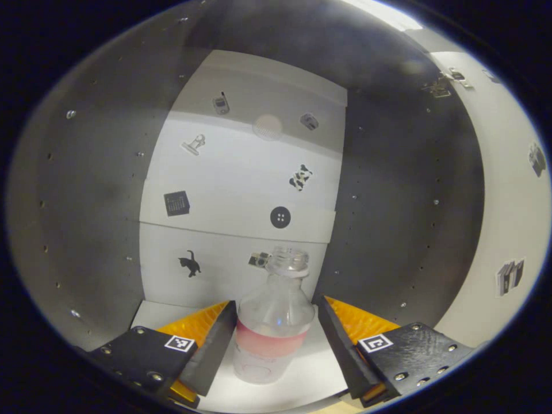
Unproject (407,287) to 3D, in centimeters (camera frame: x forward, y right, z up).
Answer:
(19.6, 19.8, -13.6)

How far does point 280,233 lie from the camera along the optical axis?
363mm

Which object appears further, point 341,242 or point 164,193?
point 341,242

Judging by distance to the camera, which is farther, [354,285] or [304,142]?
[304,142]

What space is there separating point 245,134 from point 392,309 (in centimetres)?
44.1

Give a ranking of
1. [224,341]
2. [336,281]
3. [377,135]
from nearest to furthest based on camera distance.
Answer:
[224,341] < [377,135] < [336,281]

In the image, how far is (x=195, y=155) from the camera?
29.7 centimetres

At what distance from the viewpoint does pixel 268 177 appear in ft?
1.15

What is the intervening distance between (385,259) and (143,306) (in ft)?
1.52

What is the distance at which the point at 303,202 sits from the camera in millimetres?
378

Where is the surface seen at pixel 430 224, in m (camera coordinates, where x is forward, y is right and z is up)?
(0.189, 0.218, -0.027)

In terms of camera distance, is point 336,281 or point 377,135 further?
point 336,281

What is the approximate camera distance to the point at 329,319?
0.11 metres

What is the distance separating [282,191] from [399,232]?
23.3 cm

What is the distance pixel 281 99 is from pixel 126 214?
0.40 m

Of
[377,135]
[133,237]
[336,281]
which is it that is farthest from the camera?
[336,281]

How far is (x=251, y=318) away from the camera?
115 mm

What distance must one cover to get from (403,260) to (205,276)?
13.81 inches

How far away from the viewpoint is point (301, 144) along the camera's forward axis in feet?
1.22

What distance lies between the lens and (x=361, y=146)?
0.35m

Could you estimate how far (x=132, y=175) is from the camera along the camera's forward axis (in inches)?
8.05

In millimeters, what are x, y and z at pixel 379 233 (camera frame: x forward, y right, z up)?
(281, 181, -51)

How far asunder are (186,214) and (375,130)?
415 mm
